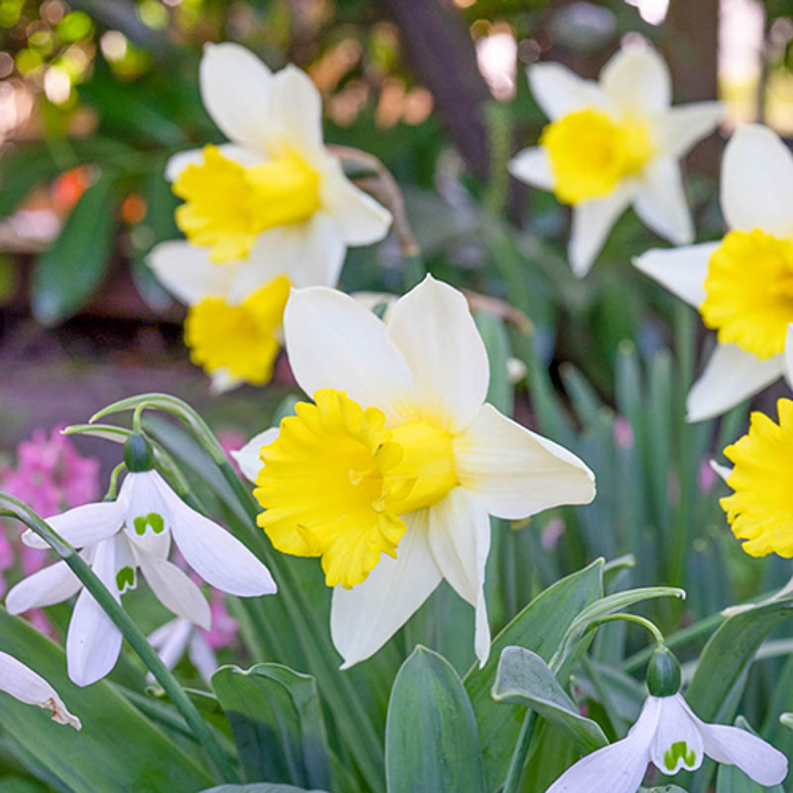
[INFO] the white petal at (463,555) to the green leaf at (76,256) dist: 488 mm
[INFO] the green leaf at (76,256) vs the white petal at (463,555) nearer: the white petal
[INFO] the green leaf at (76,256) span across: 29 mm
